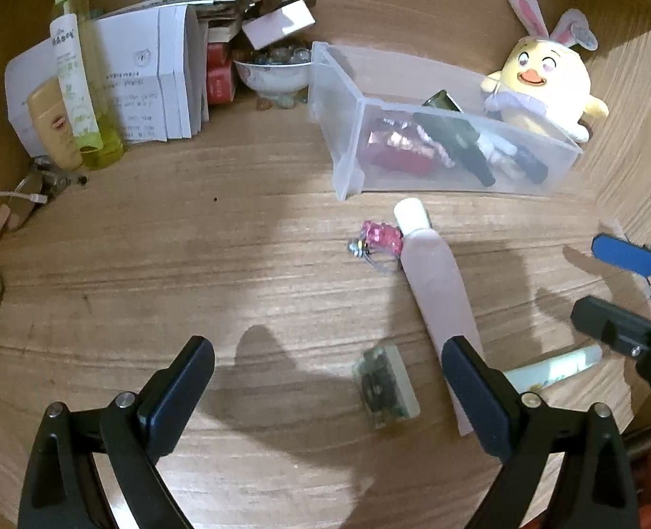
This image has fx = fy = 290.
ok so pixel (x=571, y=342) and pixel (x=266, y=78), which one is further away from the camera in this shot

pixel (x=266, y=78)

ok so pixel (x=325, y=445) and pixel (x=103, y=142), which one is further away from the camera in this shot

pixel (x=103, y=142)

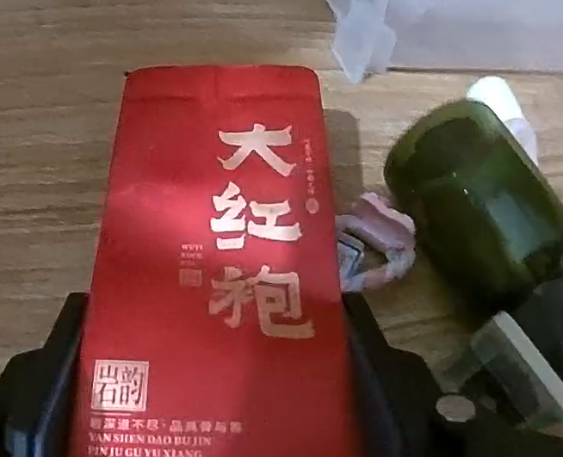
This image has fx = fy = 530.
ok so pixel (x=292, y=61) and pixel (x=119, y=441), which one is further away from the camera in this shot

pixel (x=292, y=61)

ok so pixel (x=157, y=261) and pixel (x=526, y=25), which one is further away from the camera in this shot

pixel (x=526, y=25)

